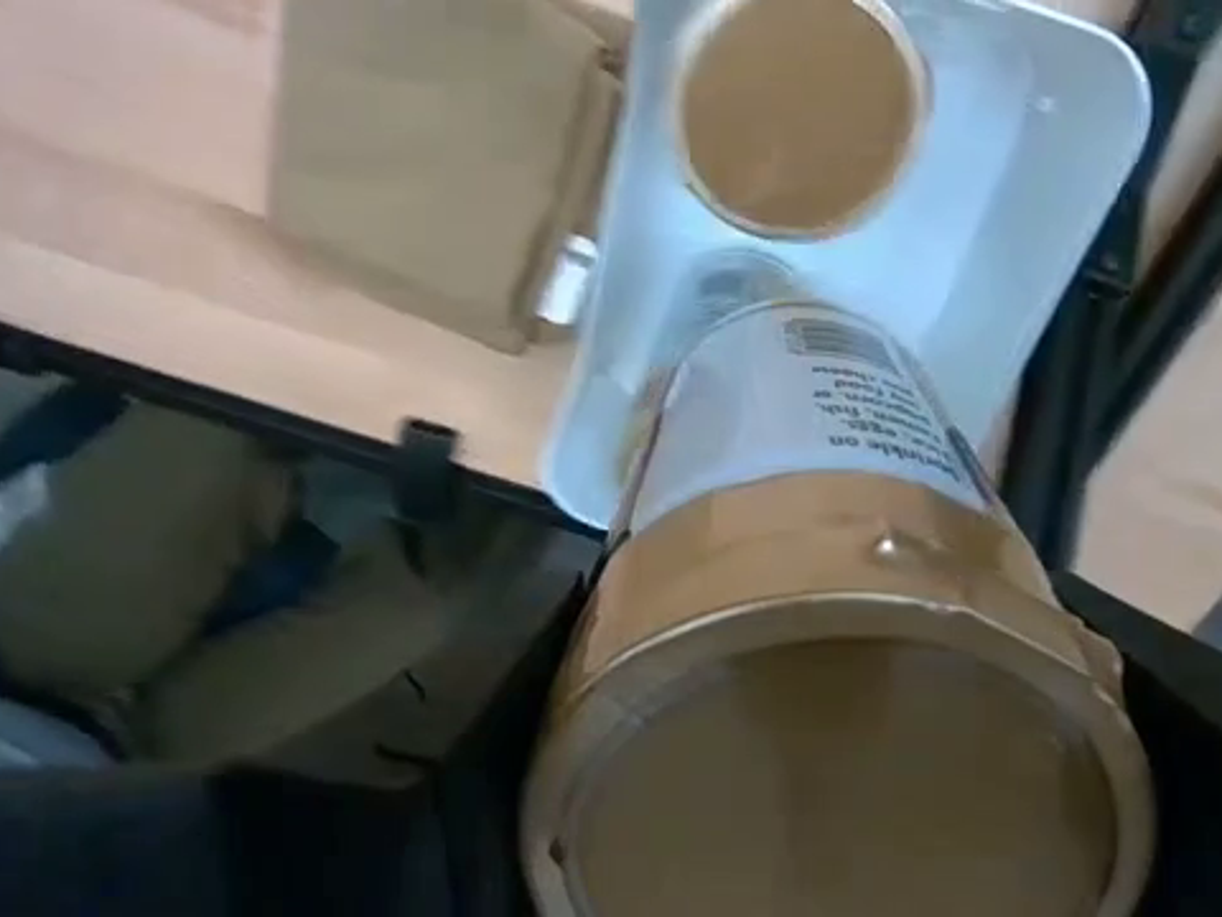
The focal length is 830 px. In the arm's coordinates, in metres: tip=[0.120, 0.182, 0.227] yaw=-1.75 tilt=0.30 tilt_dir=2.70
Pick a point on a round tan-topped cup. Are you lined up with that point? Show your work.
Round tan-topped cup: at (836, 714)
Going straight down, the gripper lands at: (815, 603)
Offset right in the image ≈ 0.001 m
Offset up in the image ≈ 0.018 m, after correcting for the viewing angle (in raw pixels, the point is below the landing spot)
Image right, in the arm's axes = (cos(yaw), sin(yaw)) = (cos(-1.75), sin(-1.75)) = (-0.178, -0.984)
Image up, in the arm's axes = (-sin(yaw), cos(yaw)) = (0.984, -0.178)
Move = offset right × image right + offset up × image up = 0.001 × (-0.178, -0.984) + 0.018 × (0.984, -0.178) = (0.018, -0.004) m
New position = tip + move = (0.120, 0.182) + (0.018, -0.004) = (0.138, 0.178) m
Length of the move = √(0.018² + (-0.004)²) = 0.018 m
Lined up (within 0.02 m)? 0.018 < 0.02, so yes
